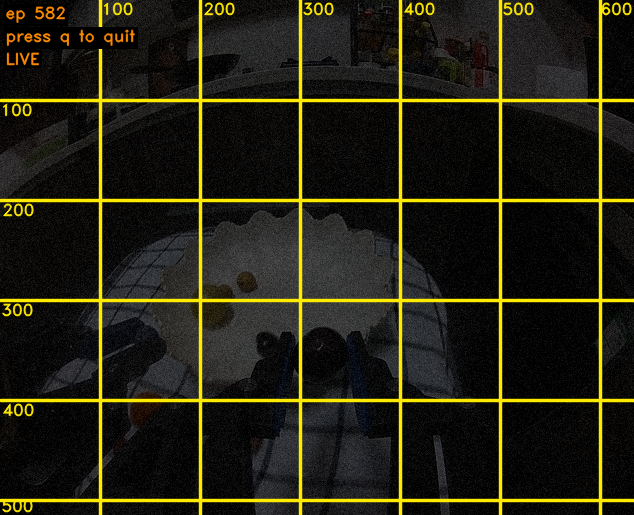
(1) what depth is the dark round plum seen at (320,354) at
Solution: 4.0 in
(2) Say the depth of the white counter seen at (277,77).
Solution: 17.9 in
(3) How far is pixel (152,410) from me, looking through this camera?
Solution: 6.4 in
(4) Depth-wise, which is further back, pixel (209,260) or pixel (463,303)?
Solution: pixel (463,303)
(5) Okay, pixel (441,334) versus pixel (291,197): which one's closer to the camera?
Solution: pixel (441,334)
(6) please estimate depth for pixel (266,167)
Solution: 25.3 in
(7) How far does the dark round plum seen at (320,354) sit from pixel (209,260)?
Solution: 11.5 in
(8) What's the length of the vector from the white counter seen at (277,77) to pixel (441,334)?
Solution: 25.3 in
